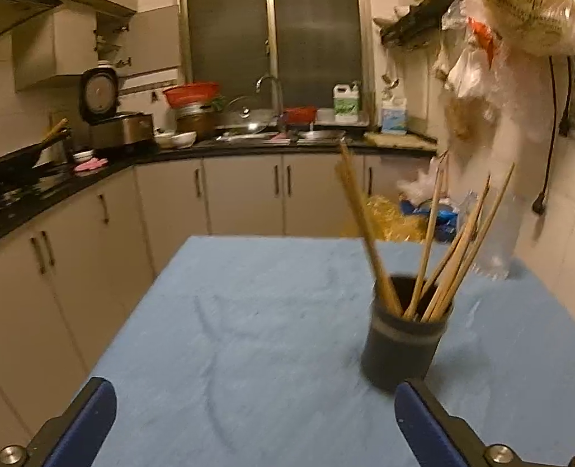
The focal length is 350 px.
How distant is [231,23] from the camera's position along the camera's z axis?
182.3cm

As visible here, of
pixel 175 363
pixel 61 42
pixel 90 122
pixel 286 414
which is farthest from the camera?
pixel 90 122

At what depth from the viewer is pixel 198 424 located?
276 millimetres

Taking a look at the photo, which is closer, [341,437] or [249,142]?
[341,437]

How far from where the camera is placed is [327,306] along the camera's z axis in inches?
18.34

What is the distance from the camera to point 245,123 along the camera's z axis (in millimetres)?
2021

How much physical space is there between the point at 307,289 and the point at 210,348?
18.1cm

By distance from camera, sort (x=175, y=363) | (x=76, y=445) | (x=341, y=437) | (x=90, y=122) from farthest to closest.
(x=90, y=122), (x=175, y=363), (x=341, y=437), (x=76, y=445)

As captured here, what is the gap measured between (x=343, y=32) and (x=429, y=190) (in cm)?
121.8

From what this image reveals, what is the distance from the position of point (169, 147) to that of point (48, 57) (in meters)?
0.786

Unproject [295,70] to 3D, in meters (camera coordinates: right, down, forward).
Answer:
(0.066, -0.999, 1.934)

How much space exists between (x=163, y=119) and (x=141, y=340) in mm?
1862

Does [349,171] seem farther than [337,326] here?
No

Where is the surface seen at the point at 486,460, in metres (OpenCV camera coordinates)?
(0.050, 0.051, 0.059)

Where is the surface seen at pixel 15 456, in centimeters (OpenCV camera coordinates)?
(-6.4, 5.1, 4.9)

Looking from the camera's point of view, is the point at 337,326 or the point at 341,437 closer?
the point at 341,437

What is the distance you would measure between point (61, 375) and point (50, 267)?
385mm

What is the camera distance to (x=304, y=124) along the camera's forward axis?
1.940 metres

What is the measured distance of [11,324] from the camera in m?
0.729

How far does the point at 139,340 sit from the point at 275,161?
1.230m

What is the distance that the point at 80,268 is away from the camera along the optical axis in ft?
3.630

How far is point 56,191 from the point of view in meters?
1.009

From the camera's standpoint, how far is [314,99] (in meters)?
1.993
